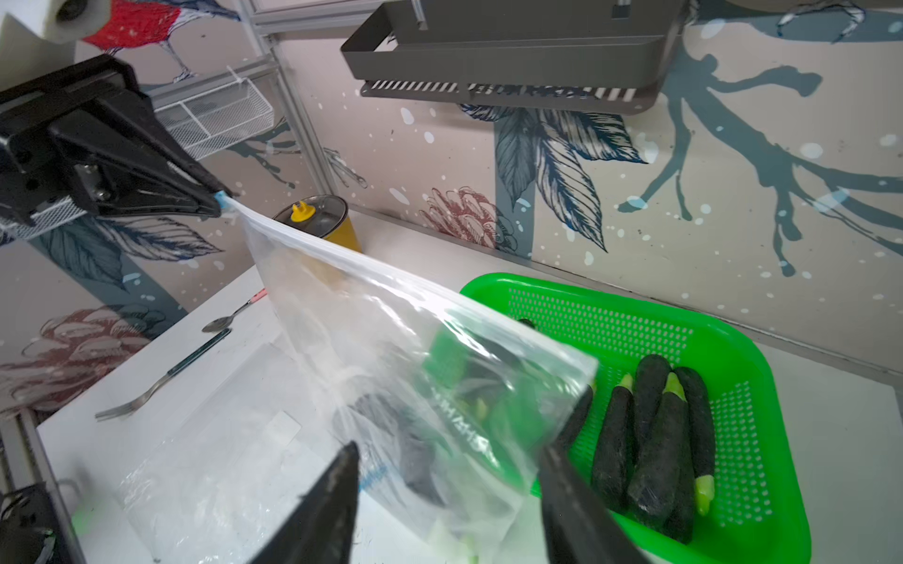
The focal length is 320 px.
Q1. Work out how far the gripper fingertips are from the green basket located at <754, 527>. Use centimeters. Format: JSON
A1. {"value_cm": 37.5}

